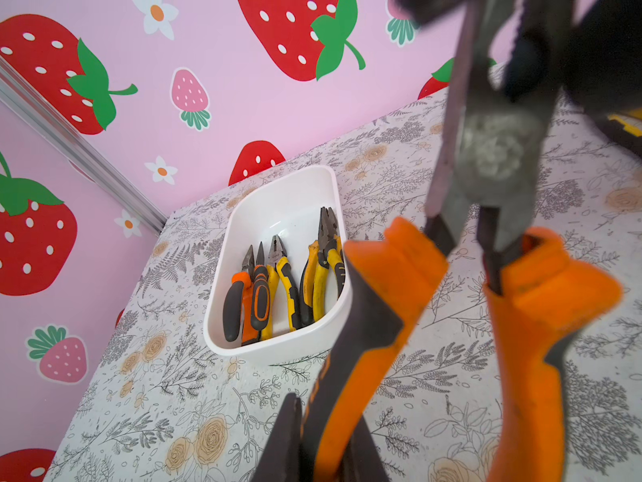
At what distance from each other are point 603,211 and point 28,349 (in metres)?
0.73

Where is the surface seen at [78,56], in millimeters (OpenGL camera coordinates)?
(-404, 289, -472)

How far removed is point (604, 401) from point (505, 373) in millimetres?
182

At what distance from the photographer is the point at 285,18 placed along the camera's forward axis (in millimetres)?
445

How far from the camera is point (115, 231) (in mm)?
574

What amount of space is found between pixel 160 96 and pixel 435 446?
0.63 metres

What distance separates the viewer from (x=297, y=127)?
54.8 cm

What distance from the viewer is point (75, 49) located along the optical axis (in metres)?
0.47

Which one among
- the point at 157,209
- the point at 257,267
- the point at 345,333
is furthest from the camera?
the point at 157,209

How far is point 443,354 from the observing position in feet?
0.73

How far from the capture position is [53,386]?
41.6 centimetres

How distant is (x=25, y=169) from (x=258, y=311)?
1.675 ft

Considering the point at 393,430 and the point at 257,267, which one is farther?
the point at 257,267

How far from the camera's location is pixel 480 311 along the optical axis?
230 millimetres

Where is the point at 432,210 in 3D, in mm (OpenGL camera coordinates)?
(25, 6, -61)

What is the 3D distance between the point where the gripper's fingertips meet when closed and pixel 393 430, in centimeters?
15.1

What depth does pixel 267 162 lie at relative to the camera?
1.945 ft

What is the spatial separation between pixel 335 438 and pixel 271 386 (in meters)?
0.24

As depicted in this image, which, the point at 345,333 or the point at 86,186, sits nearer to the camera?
the point at 345,333

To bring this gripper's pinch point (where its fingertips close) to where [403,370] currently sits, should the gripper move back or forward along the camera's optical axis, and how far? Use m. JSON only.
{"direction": "forward", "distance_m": 0.135}

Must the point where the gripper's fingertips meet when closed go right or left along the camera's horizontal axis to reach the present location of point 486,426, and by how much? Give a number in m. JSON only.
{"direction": "right", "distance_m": 0.114}

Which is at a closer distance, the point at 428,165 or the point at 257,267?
the point at 257,267

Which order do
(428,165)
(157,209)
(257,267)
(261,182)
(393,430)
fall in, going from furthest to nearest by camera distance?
(157,209) > (261,182) > (428,165) > (257,267) > (393,430)

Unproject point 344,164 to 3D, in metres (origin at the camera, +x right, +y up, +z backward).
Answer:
(0.040, 0.122, -0.467)

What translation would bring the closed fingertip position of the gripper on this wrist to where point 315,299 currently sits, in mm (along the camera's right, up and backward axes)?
(-9, -8, -203)

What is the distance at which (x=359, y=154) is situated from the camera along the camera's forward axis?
0.47 m

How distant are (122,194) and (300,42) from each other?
46.1 cm
